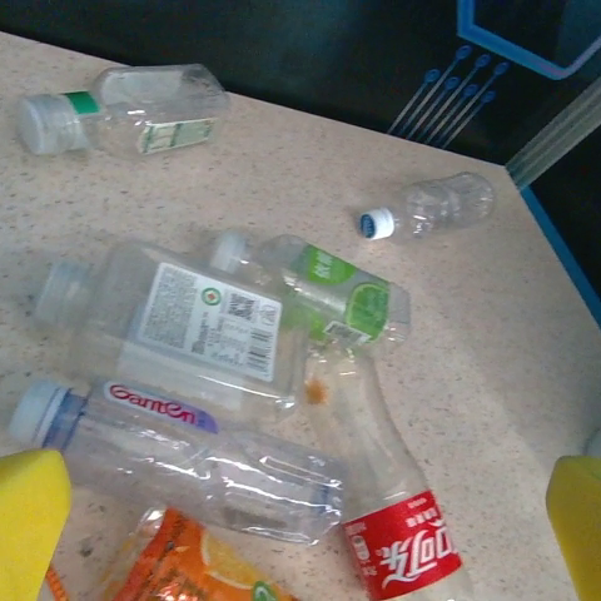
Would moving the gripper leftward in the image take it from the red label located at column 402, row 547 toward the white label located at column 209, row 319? yes
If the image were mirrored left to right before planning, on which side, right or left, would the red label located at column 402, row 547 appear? left
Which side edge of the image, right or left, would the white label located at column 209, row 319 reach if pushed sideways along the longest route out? right
